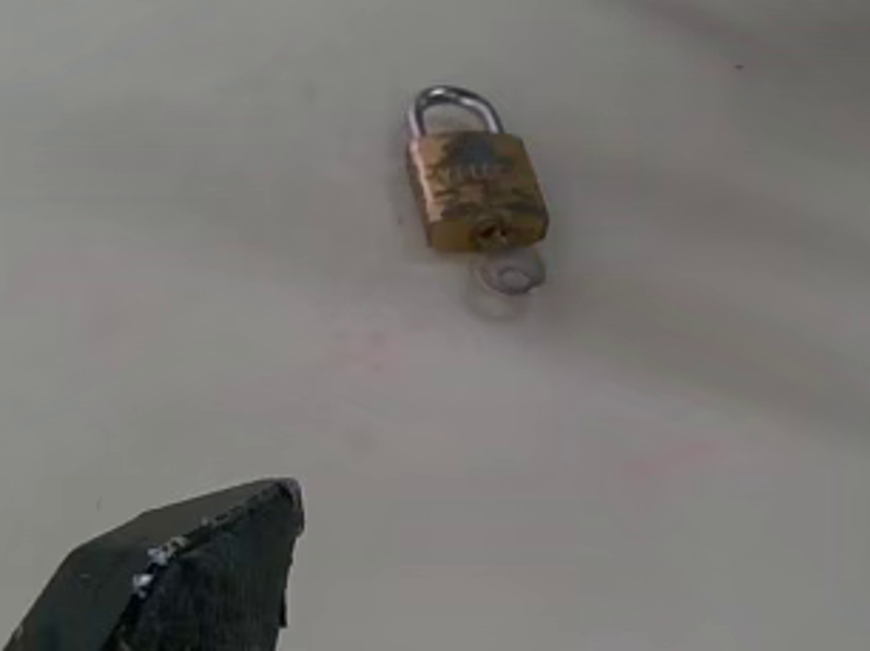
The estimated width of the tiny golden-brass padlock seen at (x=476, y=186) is 23 mm.
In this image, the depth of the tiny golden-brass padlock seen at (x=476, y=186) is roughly 204 mm.
